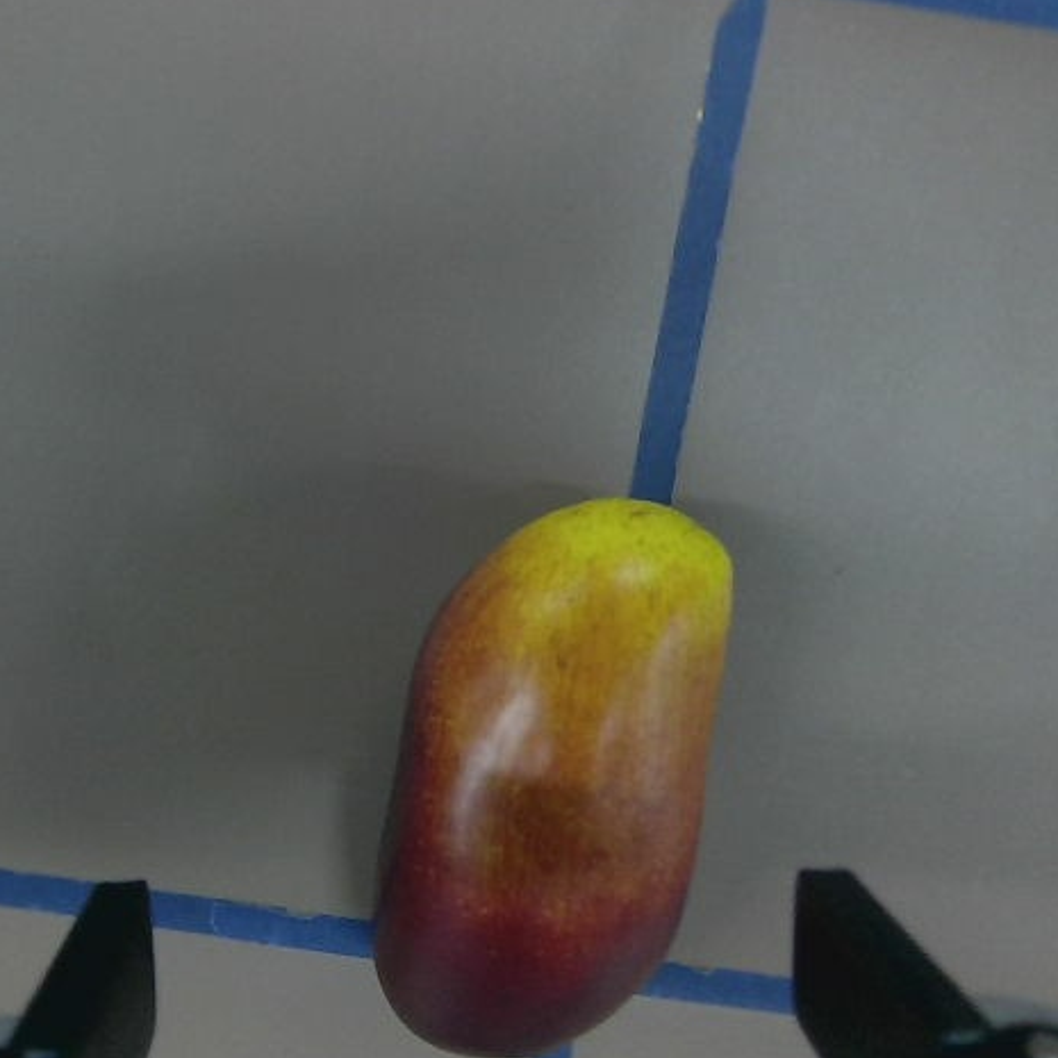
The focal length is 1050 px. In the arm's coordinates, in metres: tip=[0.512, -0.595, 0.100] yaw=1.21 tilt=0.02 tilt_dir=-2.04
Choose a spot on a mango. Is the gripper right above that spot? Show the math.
Mango: at (538, 858)
Spot straight below the gripper: (456, 805)
Offset right in the picture ≈ 0.015 m
Offset up in the picture ≈ -0.008 m
Picture right, in the arm's axes = (cos(yaw), sin(yaw)) = (cos(1.21), sin(1.21)) = (0.353, 0.936)
Picture up, in the arm's axes = (-sin(yaw), cos(yaw)) = (-0.936, 0.353)
Move = offset right * picture right + offset up * picture up = 0.015 * (0.353, 0.936) + (-0.008) * (-0.936, 0.353) = (0.013, 0.011) m
Goal = tip + move = (0.512, -0.595) + (0.013, 0.011) = (0.525, -0.584) m
Length of the move = sqrt(0.013^2 + 0.011^2) = 0.017 m
Lined up (within 0.02 m)? 0.017 < 0.02, so yes
